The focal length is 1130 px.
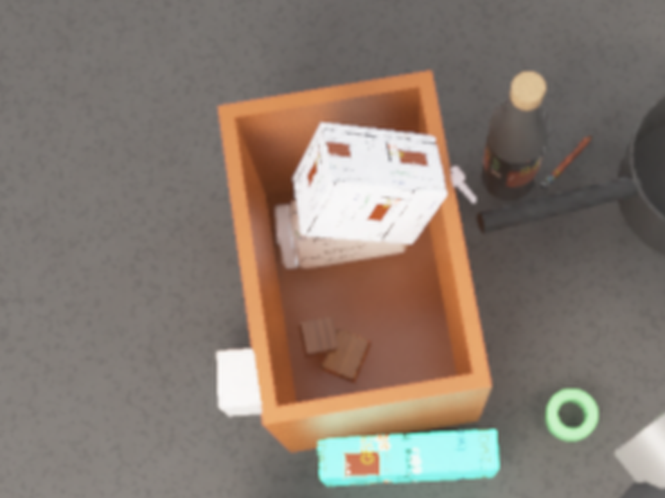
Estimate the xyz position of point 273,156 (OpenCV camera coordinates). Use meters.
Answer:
(-0.059, -0.093, 1.156)

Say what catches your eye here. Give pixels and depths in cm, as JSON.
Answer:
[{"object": "block", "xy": [346, 357], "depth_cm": 117.6}, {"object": "bottle", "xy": [517, 140], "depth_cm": 109.1}]

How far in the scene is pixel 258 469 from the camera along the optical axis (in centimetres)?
117.6

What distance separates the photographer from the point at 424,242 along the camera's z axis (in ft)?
4.04

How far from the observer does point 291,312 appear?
121.9 cm

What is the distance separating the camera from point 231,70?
1308mm

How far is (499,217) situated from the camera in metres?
1.11

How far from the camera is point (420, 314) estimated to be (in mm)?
1208

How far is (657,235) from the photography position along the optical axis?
1169 mm

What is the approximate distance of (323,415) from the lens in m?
0.97

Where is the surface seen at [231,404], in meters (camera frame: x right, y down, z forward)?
(-0.102, 0.157, 1.134)

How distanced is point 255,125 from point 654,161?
457mm
